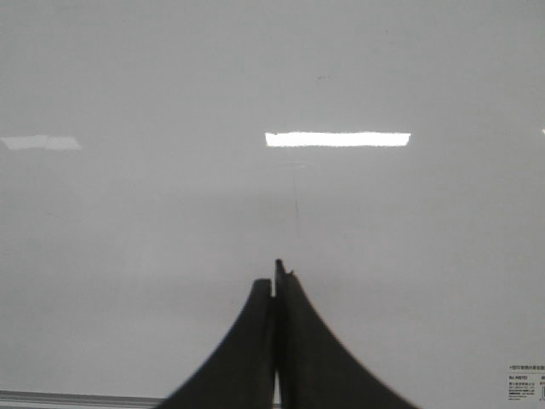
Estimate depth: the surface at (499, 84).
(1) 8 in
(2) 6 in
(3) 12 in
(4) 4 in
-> (3) 12 in
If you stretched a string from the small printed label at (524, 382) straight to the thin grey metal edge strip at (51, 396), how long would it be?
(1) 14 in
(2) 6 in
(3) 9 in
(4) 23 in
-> (1) 14 in
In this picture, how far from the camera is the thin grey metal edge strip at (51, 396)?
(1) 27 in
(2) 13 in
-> (2) 13 in
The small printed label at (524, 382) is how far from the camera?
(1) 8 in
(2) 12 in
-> (2) 12 in
